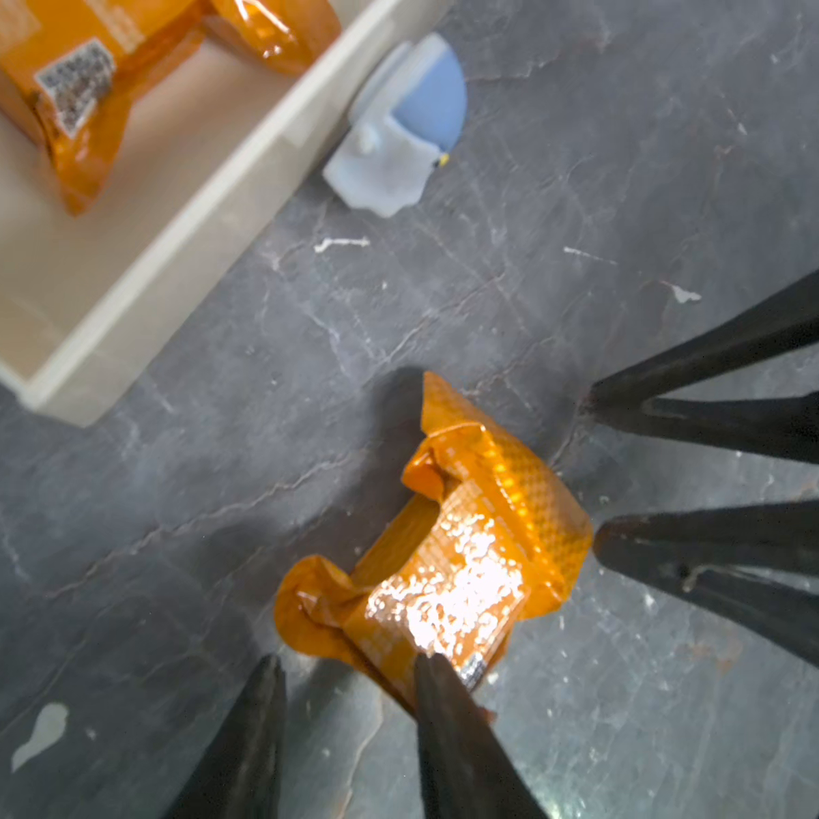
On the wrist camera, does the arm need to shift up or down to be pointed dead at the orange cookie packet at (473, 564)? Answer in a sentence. To line up on the orange cookie packet at (473, 564), the camera view shows the gripper should go up.
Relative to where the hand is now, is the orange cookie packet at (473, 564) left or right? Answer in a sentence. From the hand's current position, the orange cookie packet at (473, 564) is to the right.
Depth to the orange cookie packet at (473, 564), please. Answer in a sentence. From the lens, the orange cookie packet at (473, 564) is about 0.10 meters away.
